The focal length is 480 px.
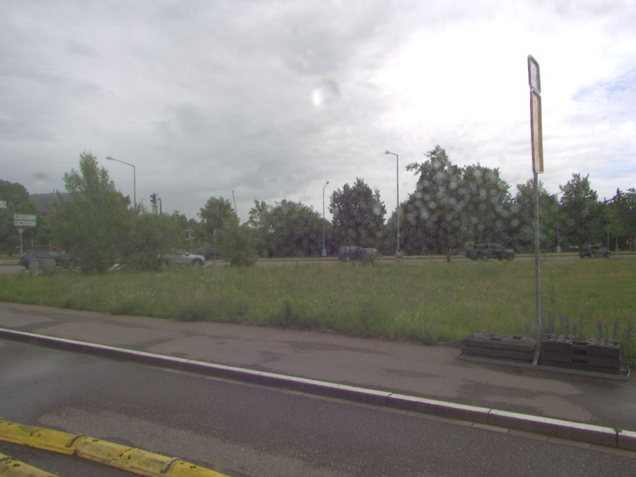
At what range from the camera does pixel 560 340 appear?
18.2 feet

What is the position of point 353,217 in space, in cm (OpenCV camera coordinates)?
(514, -280, 6776)

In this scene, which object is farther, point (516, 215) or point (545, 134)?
point (516, 215)

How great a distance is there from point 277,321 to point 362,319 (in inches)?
64.3

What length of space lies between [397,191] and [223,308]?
114ft

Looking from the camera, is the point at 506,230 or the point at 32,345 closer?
the point at 32,345

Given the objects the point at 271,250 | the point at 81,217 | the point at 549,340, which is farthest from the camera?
the point at 271,250

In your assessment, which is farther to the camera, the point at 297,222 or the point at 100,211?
the point at 297,222

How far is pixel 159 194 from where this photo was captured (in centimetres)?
4336

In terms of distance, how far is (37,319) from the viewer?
1036cm

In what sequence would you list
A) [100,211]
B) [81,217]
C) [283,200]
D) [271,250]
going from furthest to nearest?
1. [271,250]
2. [283,200]
3. [100,211]
4. [81,217]

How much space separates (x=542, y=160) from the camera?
230 inches

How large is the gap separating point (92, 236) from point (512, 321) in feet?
67.8

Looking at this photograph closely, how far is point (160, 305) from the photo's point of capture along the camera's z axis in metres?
11.0

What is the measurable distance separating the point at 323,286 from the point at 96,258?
40.7ft

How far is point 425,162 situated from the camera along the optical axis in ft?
152

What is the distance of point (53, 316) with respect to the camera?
34.9ft

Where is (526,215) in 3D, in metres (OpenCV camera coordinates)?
(33.03, -3.48, 75.19)

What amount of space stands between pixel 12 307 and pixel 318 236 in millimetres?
61405

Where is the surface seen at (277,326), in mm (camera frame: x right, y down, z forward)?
(-712, 1509, 8626)

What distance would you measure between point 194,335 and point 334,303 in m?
3.58

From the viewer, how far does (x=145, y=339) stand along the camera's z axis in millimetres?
7922

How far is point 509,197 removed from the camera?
2764 inches
